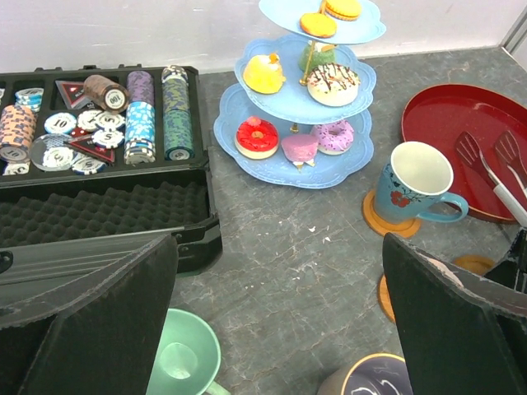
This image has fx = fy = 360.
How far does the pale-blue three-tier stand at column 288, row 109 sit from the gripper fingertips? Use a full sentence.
Right now, the pale-blue three-tier stand is 0.351m from the gripper tips.
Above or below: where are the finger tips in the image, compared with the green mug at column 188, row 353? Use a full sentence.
The finger tips appear above the green mug at column 188, row 353 in the image.
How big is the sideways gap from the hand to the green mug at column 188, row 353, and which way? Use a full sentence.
To line the gripper up with the green mug at column 188, row 353, it needs to move 0.101m to the left.
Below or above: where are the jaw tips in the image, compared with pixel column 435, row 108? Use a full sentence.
The jaw tips appear below pixel column 435, row 108 in the image.
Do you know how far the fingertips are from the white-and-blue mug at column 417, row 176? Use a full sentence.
The white-and-blue mug at column 417, row 176 lies roughly 0.374m from the fingertips.
